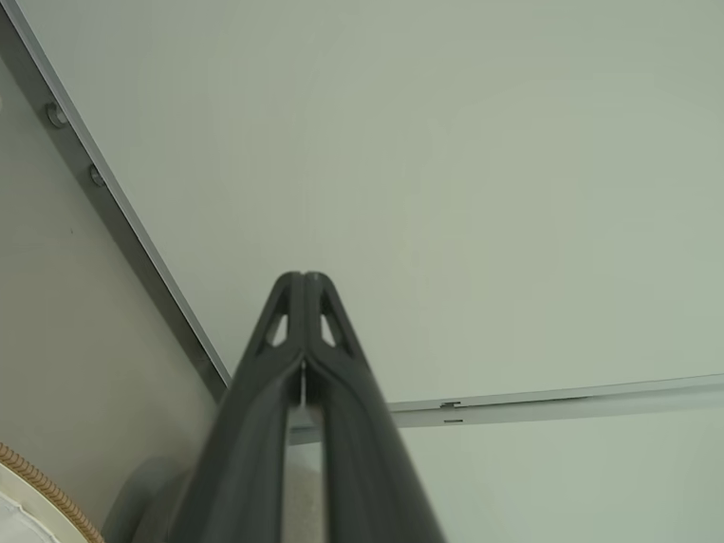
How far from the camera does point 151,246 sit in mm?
701

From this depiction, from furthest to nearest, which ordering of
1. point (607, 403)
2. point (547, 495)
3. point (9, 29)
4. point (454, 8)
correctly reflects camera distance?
point (547, 495) → point (607, 403) → point (9, 29) → point (454, 8)

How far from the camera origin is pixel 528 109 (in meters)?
0.57

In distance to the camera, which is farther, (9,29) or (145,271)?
(145,271)

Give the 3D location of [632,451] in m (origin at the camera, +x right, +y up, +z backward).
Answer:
(0.521, -0.349, -0.973)

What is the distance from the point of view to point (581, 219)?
65.7cm

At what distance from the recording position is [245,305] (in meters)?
0.77

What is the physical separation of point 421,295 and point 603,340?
0.30 m

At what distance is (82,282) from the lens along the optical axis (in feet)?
2.09

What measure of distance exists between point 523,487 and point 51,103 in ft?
3.86

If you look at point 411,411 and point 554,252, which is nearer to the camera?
point 554,252

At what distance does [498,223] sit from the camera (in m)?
0.67

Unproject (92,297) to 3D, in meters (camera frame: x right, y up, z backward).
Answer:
(-0.408, -0.041, -0.652)

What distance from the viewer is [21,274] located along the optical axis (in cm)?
53.3

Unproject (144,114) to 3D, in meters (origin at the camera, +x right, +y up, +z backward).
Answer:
(-0.285, 0.209, -0.570)

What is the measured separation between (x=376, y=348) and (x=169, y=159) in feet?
1.53

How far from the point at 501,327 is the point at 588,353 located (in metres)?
0.15

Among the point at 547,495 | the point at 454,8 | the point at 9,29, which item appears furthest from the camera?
the point at 547,495

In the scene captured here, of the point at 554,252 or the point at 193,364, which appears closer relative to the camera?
the point at 554,252

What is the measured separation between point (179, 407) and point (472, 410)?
1.832 feet

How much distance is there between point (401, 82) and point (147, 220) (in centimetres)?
42.0

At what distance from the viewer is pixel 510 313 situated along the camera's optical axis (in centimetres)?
77.1

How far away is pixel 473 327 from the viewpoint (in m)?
0.79
